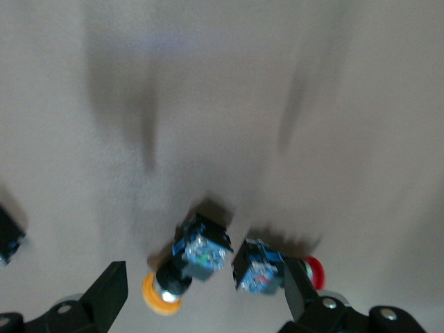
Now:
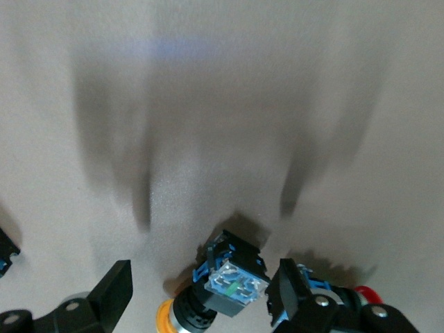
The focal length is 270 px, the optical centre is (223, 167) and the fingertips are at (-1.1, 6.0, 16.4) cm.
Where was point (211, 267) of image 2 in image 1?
[187, 243]
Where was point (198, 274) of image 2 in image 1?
[176, 249]
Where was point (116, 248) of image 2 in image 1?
[108, 230]
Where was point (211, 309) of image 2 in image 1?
[187, 276]
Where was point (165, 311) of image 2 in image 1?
[149, 282]
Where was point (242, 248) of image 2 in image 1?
[211, 227]
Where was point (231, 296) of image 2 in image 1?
[203, 265]
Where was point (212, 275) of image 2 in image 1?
[188, 248]
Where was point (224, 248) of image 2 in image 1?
[197, 226]
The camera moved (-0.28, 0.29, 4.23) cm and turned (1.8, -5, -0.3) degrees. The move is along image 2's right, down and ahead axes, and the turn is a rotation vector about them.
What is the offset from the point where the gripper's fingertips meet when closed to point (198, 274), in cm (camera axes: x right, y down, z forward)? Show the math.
In image 1: (176, 249)
Lens distortion: small
With the camera's turn undone = (176, 249) rotated by (-1.8, 5, 0.3) degrees = (199, 257)
Shift in y = 257 - 274 = -17 px
Pixels from centre = 257 - 167 = 90 px
Depth = (focal length · move down - pixels from centre · move ahead) / shift = (270 · 0.29 - 90 · 4.23) / (-17) = (78.3 - 380.7) / (-17) = -302.4 / (-17) = 17.8 cm
Right of the camera = (x - centre x) · depth / focal length = (198 - 223) · 17.8 / 270 = -1.6 cm
Down from the camera = (y - centre y) · depth / focal length = (274 - 167) · 17.8 / 270 = 7.1 cm
From the fingertips = (right, down, depth) - fingertips = (-1.6, 7.1, 17.8) - (-1.1, 6.0, 16.4) = (-0.5, 1.1, 1.4) cm
Would the fingertips close on that exact spot? maybe
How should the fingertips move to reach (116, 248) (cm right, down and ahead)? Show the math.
In image 1: (108, 230)
Lens distortion: small
With the camera's turn undone = (108, 230) rotated by (-1.8, 5, 0.3) degrees = (134, 236)
Shift in x = 134 - 116 = 18 px
Pixels from centre = 134 - 223 = -89 px
Depth = (focal length · move right - pixels from centre · move ahead) / shift = (270 · (-0.28) - (-89) · 4.23) / 18 = (-75.6 - (-376.47)) / 18 = 300.87 / 18 = 16.7 cm
Right of the camera = (x - centre x) · depth / focal length = (116 - 223) · 16.7 / 270 = -6.6 cm
Down from the camera = (y - centre y) · depth / focal length = (248 - 167) · 16.7 / 270 = 5.0 cm
From the fingertips = (right, down, depth) - fingertips = (-6.6, 5.0, 16.7) - (-1.1, 6.0, 16.4) = (-5.5, -1.0, 0.3) cm
Would the fingertips close on that exact spot? no
